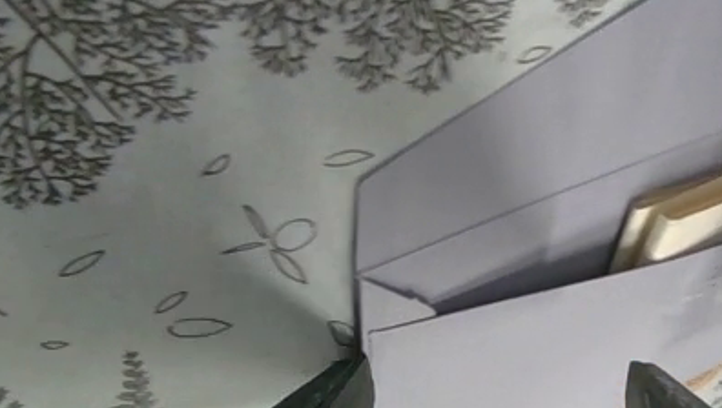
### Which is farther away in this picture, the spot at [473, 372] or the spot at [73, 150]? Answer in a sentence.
It's the spot at [473, 372].

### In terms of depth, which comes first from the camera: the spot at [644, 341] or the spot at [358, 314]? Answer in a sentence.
The closer one is the spot at [358, 314].

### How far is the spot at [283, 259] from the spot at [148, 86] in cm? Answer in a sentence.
It comes to 3.7 cm.

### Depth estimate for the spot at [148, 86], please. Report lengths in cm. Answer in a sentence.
I'd estimate 9.7 cm.

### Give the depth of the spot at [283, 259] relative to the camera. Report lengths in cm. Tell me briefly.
12.4 cm, roughly.

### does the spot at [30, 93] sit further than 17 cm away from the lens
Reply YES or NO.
NO.

